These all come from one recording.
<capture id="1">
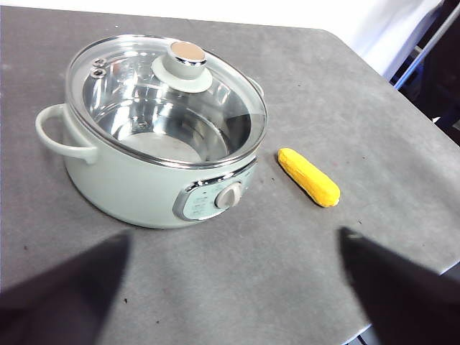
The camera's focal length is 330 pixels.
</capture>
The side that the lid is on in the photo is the left.
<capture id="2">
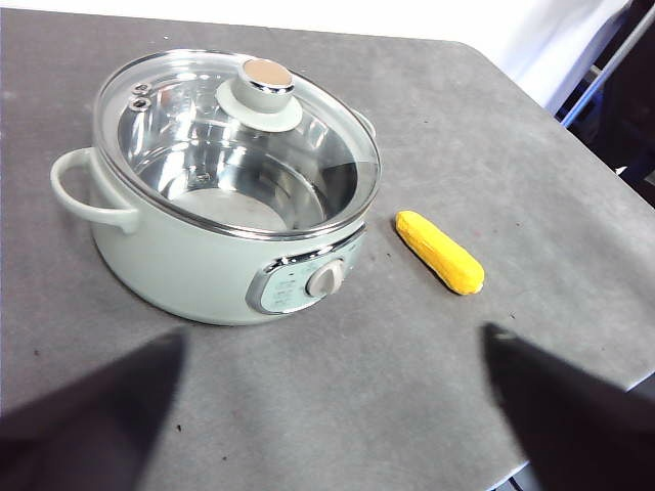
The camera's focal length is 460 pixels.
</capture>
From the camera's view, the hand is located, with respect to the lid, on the right.
